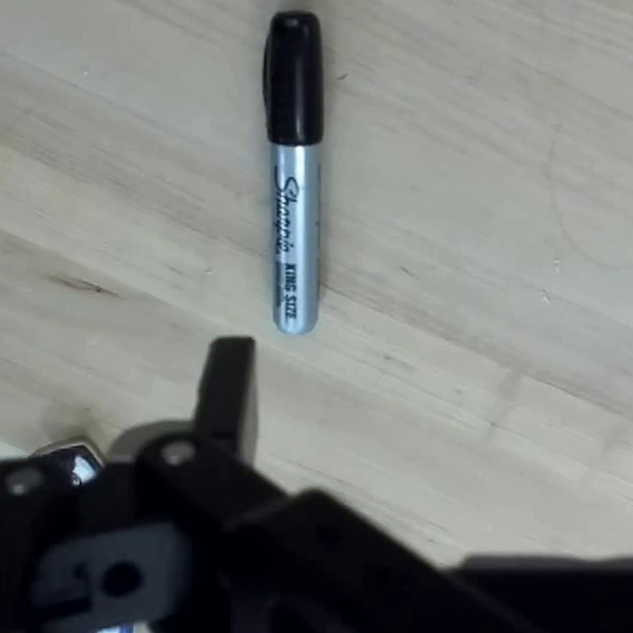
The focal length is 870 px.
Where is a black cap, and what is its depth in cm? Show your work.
Location: (295, 48)
Edges: (291, 11), (293, 145)
Span in the image = √((293 - 291)² + (145 - 11)²) = 134 px
Actual span ≈ 5.1 cm
Distance = focal length × actual span / span in the image = 870 × 5.1 / 134 = 33.1 cm
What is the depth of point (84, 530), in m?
0.11
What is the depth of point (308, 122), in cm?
34.7
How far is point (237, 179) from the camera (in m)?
0.38
